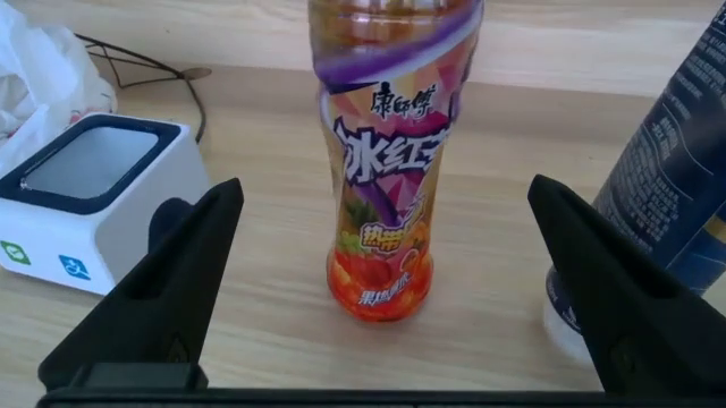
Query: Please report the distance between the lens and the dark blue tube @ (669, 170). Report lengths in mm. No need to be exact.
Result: ~136mm
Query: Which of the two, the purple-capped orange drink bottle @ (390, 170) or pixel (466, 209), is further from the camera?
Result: pixel (466, 209)
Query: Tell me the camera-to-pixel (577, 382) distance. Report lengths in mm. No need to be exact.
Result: ~200mm
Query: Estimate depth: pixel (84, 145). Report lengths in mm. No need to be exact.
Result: ~267mm
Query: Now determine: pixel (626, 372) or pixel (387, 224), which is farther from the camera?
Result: pixel (387, 224)
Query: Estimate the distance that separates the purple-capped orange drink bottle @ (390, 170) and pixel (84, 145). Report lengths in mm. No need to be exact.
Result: ~248mm
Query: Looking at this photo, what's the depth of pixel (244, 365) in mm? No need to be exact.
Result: ~211mm
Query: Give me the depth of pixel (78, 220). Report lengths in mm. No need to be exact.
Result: ~213mm
